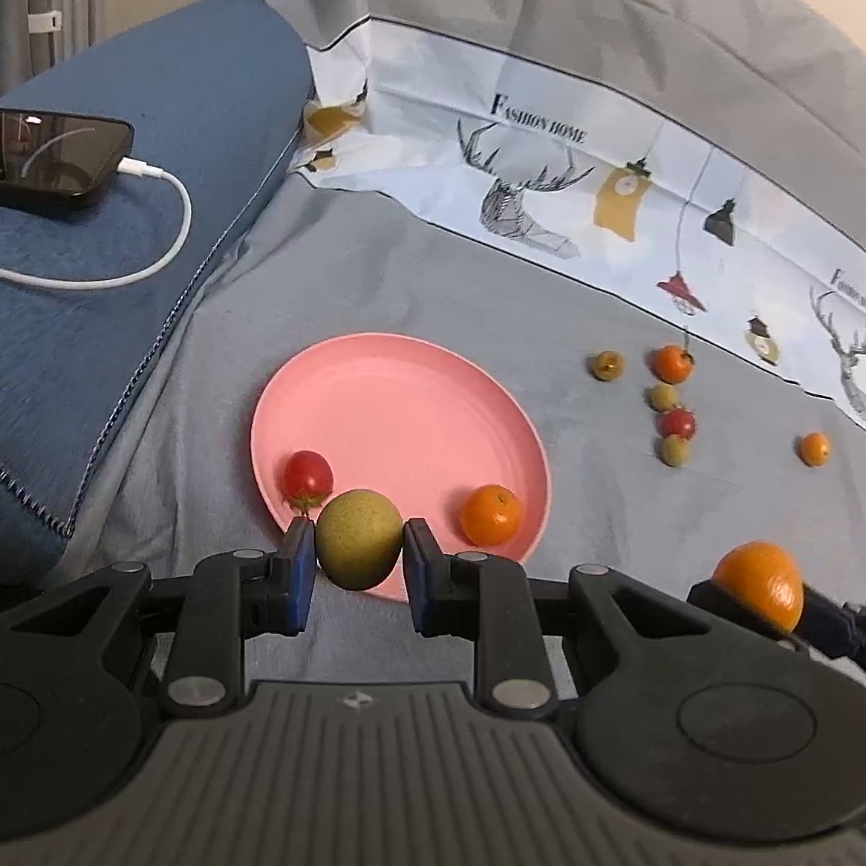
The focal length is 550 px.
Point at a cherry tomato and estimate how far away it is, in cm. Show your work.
Pixel: (308, 478)
Edge pixels: (287, 499), (325, 460)
Span in the image = √((325 - 287)² + (499 - 460)²) = 54 px
Actual span ≈ 3.2 cm
Depth = focal length × actual span / span in the image = 550 × 3.2 / 54 = 32.6 cm
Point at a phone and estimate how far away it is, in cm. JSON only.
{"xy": [48, 163], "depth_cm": 22.2}
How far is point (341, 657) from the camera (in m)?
0.28
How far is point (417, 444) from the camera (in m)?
0.37
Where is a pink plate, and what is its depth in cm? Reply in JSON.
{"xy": [407, 421], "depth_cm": 38.1}
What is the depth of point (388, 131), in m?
0.63
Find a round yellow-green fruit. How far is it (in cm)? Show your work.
Pixel: (358, 529)
Edge pixels: (359, 489), (359, 590)
Span in the image = 590 - 489 = 101 px
Actual span ≈ 2.5 cm
Depth = focal length × actual span / span in the image = 550 × 2.5 / 101 = 13.6 cm
